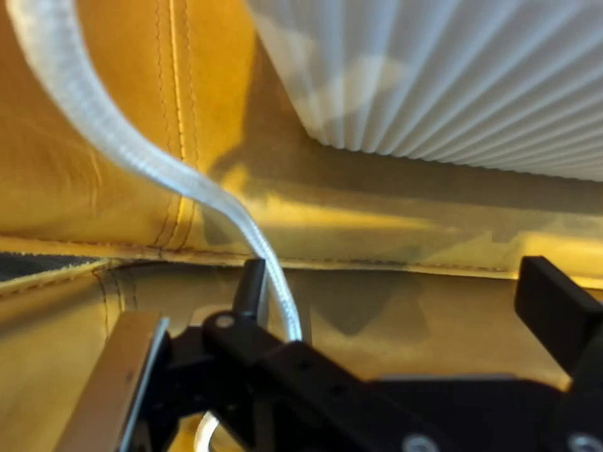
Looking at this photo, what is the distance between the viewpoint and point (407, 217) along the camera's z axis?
0.656 feet

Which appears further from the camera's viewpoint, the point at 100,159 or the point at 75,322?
the point at 75,322

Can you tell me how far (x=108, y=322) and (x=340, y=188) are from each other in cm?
10.6

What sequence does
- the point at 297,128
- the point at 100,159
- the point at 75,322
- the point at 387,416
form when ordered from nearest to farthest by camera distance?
the point at 387,416 → the point at 100,159 → the point at 75,322 → the point at 297,128

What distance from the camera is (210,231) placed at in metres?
0.181

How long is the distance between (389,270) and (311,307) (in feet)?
0.128

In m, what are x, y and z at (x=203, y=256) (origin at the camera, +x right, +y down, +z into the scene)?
(-0.039, 0.012, 0.184)

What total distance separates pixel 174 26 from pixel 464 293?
16.4cm

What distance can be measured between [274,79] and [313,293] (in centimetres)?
9.3

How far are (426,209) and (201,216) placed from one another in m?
0.096

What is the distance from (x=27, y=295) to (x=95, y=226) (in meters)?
0.033

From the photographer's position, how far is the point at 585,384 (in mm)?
82

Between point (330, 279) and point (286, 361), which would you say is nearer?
point (286, 361)

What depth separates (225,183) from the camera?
0.604ft

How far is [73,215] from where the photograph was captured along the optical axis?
139 millimetres

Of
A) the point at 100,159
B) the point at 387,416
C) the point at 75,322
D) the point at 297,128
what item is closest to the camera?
the point at 387,416

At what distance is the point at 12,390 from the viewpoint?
0.147 metres

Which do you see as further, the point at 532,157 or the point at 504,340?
the point at 504,340

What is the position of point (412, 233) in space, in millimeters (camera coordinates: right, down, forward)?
(49, 3, 201)

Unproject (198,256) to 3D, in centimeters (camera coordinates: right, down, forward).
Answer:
(-4.1, 1.2, 18.3)

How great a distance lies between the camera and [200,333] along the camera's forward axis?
0.395 feet

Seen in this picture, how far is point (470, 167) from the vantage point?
0.654ft

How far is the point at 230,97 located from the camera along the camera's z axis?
7.23 inches
